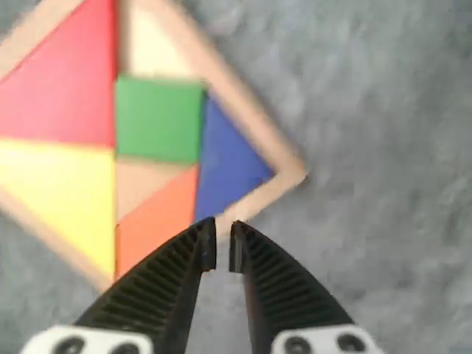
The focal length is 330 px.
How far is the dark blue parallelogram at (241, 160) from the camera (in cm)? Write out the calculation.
Physical size: about 3.2 cm
Endpoints: (200, 157), (267, 163)
Size in pixels = sqrt((267 - 200)^2 + (163 - 157)^2) = 67 px
Depth = focal length * physical size / size in pixels = 330 * 3.2 / 67 = 15.8 cm
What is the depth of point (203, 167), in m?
0.157
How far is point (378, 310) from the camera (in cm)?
19.6
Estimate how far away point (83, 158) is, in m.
0.150
